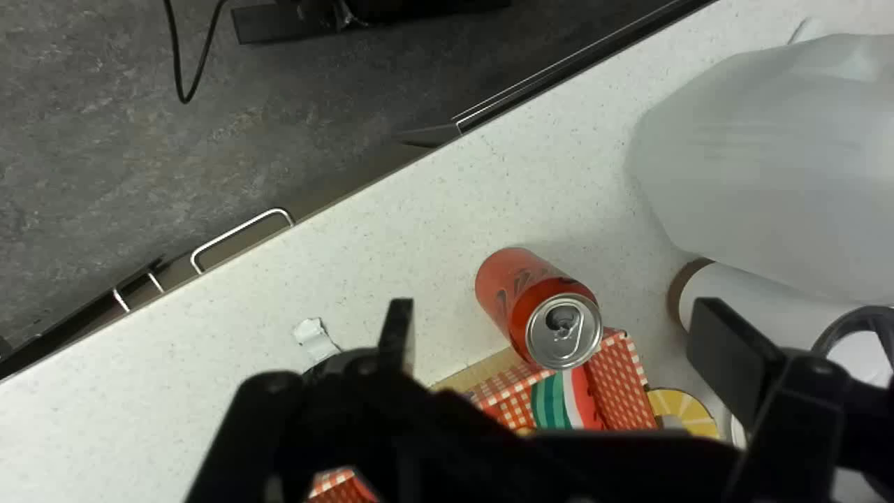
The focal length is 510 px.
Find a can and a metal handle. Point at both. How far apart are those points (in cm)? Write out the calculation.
Can: pixel (541, 308), depth ≈ 33.4 cm
Metal handle: pixel (271, 212), depth ≈ 51.6 cm
Gap across the image ≈ 25.2 cm
Depth gap = 51.6 - 33.4 = 18.2 cm
Straight-line distance = √(gap across the image² + depth gap²) = √(25.2² + 18.2²) = 31.1 cm
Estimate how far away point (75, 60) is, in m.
1.110
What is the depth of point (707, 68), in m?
0.447
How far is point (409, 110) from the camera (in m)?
1.251
